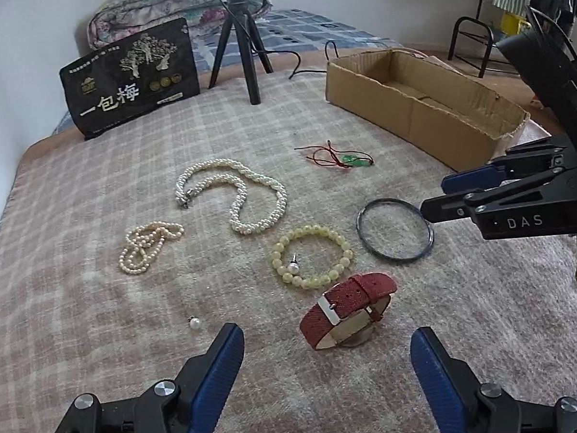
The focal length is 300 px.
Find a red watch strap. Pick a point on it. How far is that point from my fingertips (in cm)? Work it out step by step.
Where the fingertips would meet: at (323, 331), depth ≈ 13.1 cm
Red watch strap: at (347, 308), depth ≈ 15.7 cm
Forward = object depth - fingertip depth = 15.7 - 13.1 = 2.6 cm
Right of the fingertips ≈ 1.3 cm
Down from the fingertips ≈ -0.5 cm
Distance = √(forward² + right² + down²) = √(2.6² + 1.3² + (-0.5)²) = 2.9 cm
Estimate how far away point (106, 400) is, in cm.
15.3
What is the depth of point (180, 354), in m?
0.183
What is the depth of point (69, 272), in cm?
20.9
